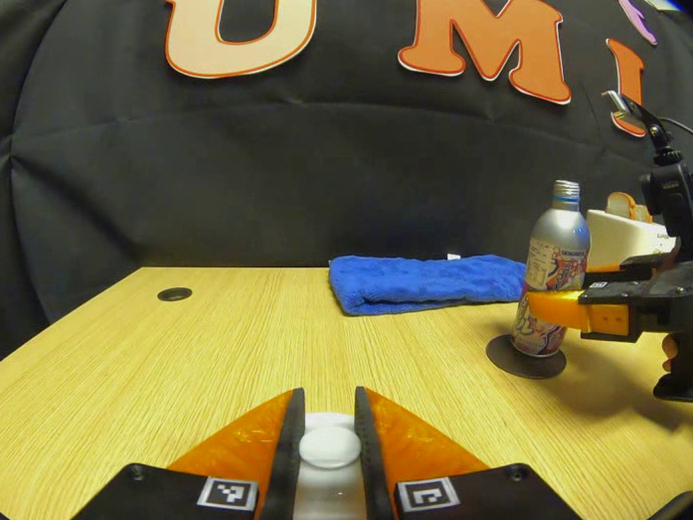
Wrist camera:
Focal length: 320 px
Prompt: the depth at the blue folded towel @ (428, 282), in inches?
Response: 16.8 in

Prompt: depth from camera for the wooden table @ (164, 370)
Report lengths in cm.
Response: 25.7 cm

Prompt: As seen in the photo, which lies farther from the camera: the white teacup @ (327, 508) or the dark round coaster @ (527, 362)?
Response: the dark round coaster

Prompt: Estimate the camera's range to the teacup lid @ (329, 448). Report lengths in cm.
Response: 9.8 cm

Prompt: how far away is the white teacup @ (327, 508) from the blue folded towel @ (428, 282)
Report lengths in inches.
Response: 14.9 in

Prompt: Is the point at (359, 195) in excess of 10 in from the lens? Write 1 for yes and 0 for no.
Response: 1

